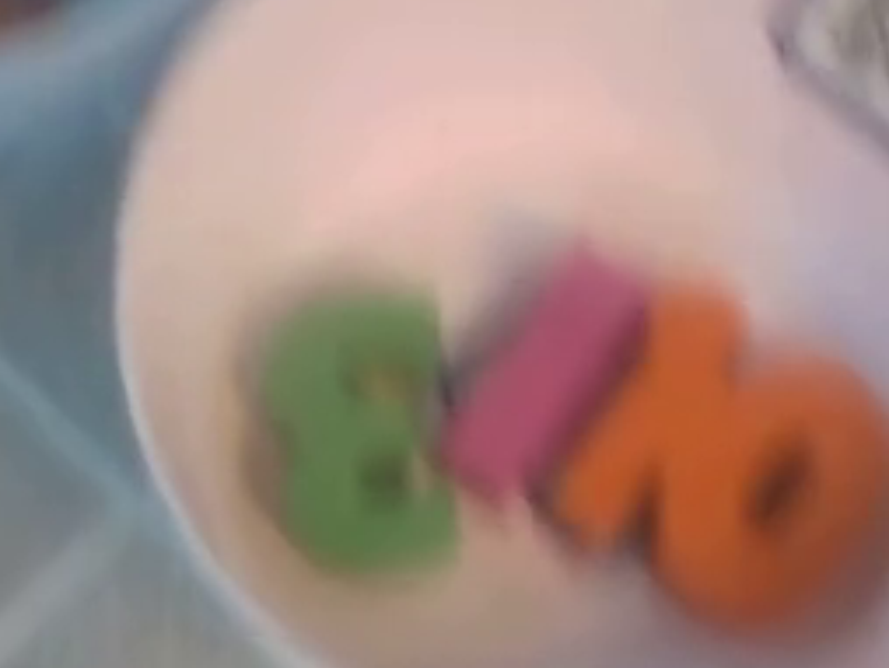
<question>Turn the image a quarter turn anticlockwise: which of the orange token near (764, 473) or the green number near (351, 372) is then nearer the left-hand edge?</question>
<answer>The green number.</answer>
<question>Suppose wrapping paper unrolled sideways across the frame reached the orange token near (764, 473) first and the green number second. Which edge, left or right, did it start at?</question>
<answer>Right.</answer>
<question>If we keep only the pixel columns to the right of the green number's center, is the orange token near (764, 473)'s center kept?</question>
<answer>Yes.</answer>
